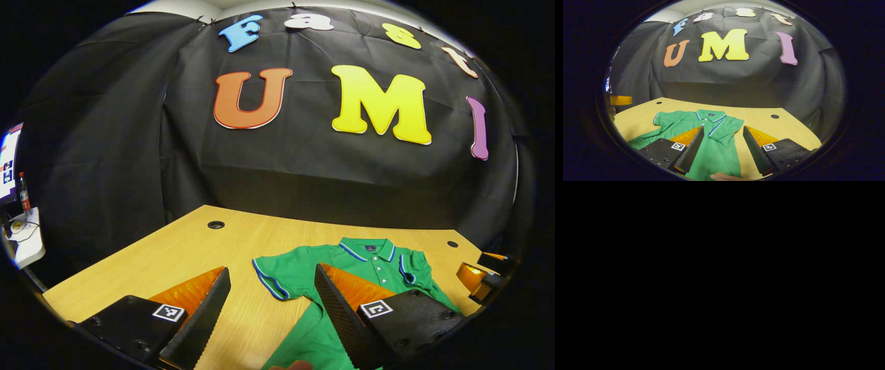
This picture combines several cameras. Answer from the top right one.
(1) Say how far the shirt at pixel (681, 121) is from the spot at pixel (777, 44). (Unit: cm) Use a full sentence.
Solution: The direct distance between the shirt at pixel (681, 121) and the spot at pixel (777, 44) works out to 77.3 centimeters.
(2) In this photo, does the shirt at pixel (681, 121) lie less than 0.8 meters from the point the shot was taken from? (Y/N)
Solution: Y
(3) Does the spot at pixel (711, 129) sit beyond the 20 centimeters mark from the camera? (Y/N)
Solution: Y
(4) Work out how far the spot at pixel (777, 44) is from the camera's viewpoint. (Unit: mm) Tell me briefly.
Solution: The spot at pixel (777, 44) sits 361 millimeters from the camera.
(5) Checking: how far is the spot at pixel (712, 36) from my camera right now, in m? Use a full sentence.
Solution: The spot at pixel (712, 36) has a depth from the camera of 0.478 meters.
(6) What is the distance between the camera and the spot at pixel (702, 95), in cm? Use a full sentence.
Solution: The camera is separated from the spot at pixel (702, 95) by 57.1 centimeters.
